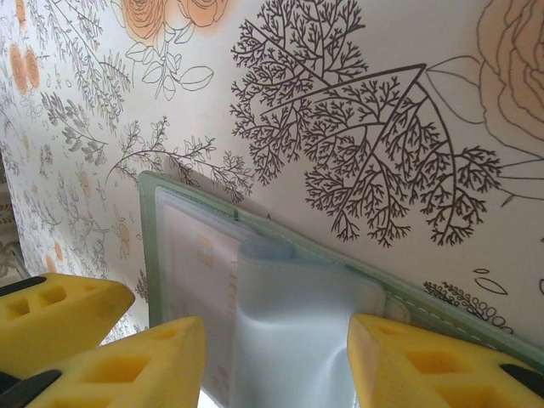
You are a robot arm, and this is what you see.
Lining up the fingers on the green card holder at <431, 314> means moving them 3.7cm right and 1.3cm up.
